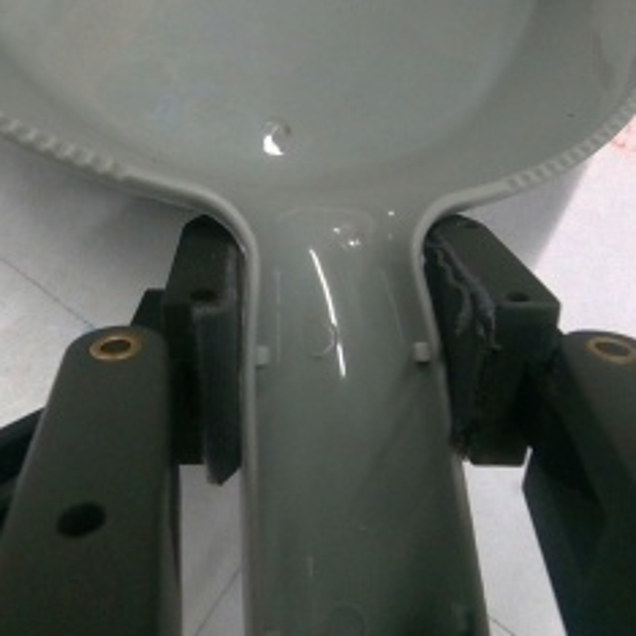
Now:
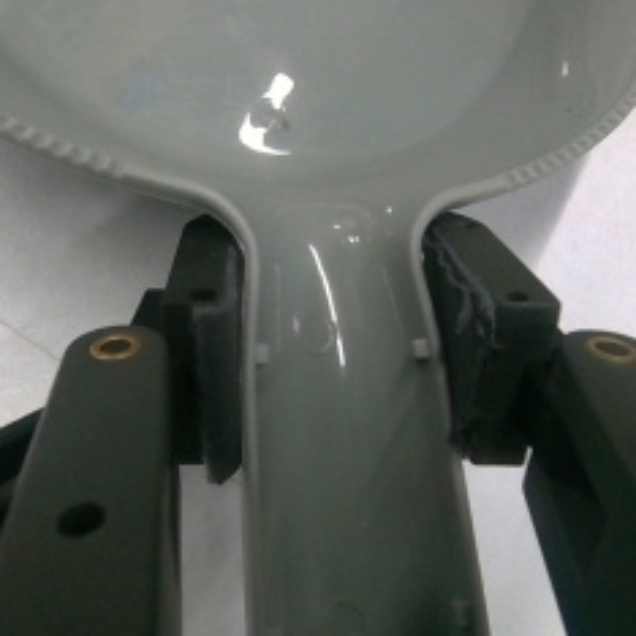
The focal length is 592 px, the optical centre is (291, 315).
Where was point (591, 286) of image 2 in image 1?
out of view
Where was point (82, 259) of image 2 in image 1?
moved
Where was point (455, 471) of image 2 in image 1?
on the gripper
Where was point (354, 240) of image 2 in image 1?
moved
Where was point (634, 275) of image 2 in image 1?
out of view
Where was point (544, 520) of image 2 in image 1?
on the gripper
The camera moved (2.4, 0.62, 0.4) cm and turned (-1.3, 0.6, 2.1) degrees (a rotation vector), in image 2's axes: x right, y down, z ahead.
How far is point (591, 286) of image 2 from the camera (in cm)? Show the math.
Same point in image 1: out of view, so can't triangulate
Depth ≈ 13.8 cm
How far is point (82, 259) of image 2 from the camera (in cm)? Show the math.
Same point in image 1: it moved, so can't triangulate
Depth ≈ 11.7 cm
